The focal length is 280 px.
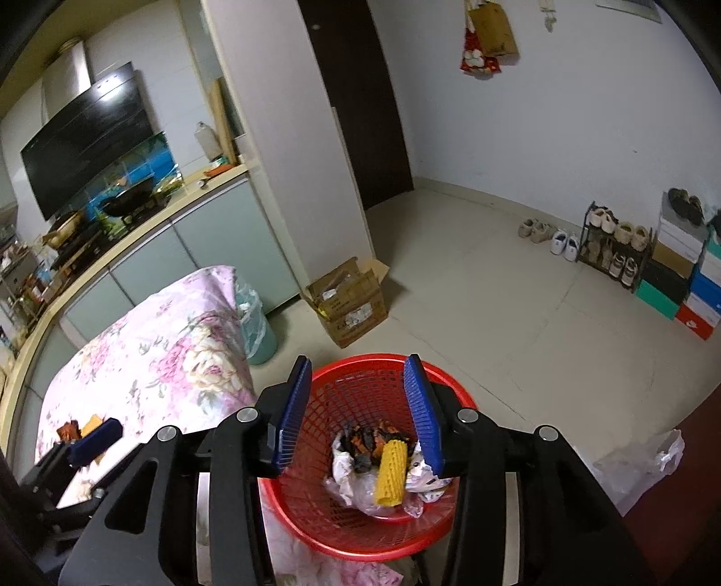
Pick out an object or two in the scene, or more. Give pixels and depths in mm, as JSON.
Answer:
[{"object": "red basket", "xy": [361, 374], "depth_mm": 293}]

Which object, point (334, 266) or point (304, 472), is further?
point (334, 266)

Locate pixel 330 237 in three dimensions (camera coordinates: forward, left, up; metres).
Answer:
(1.082, 0.111, 0.233)

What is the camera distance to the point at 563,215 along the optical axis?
1309mm

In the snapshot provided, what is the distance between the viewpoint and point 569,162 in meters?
1.07

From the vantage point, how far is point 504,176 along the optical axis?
5.028 ft

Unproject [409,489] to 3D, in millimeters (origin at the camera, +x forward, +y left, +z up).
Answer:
(242, -55, -207)

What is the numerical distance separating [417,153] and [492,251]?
1193 millimetres

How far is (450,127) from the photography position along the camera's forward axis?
1.63 meters

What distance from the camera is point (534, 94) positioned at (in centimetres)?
97.8

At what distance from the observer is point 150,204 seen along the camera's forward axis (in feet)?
3.40

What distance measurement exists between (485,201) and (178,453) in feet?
6.93

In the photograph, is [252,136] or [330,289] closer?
[252,136]

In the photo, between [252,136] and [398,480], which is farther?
[252,136]

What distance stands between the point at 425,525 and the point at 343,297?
34.34 inches

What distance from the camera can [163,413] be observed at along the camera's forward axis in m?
0.26

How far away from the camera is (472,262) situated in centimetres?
137.5

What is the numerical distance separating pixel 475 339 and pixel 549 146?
1.20 meters
